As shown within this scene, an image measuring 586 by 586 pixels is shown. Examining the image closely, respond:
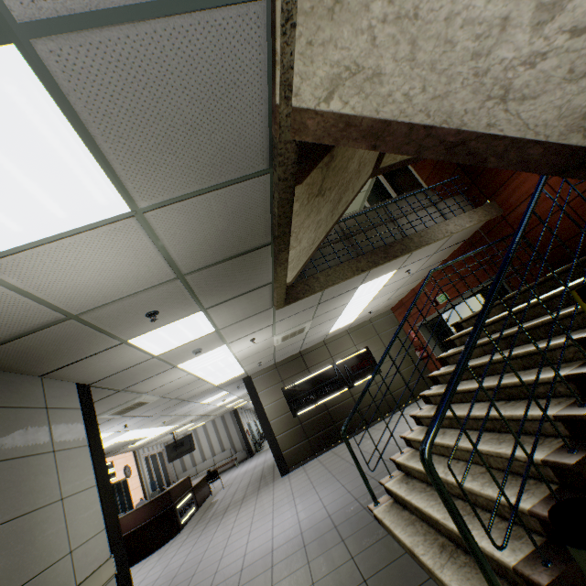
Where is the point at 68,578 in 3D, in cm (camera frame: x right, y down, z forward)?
(-210, 267, 274)

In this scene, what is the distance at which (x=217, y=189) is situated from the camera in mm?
2115

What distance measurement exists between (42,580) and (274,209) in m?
3.75

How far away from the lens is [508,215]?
19.1ft

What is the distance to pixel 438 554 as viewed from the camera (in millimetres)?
2445

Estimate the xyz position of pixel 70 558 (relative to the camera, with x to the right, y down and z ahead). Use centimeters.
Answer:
(-216, 259, 285)

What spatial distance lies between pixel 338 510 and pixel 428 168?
294 inches

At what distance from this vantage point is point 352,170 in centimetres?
433

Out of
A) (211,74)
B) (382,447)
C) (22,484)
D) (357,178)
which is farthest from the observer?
(382,447)

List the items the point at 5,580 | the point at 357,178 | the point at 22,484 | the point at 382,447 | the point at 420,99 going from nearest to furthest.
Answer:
the point at 420,99
the point at 5,580
the point at 22,484
the point at 357,178
the point at 382,447

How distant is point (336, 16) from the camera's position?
1.29 meters

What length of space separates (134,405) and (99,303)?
4707mm

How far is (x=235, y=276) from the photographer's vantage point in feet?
11.2

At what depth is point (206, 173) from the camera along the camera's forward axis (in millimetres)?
1943

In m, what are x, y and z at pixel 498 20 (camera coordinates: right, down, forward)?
(0.87, -1.15, 1.24)

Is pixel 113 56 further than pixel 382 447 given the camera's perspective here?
No

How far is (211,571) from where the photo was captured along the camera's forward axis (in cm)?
484

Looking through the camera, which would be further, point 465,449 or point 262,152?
point 465,449

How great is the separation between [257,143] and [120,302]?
6.56 ft

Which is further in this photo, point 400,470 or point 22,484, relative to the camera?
point 400,470

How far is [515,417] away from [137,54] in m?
3.48

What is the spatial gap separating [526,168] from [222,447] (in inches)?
875

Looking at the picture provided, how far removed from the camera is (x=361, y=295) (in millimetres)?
7137
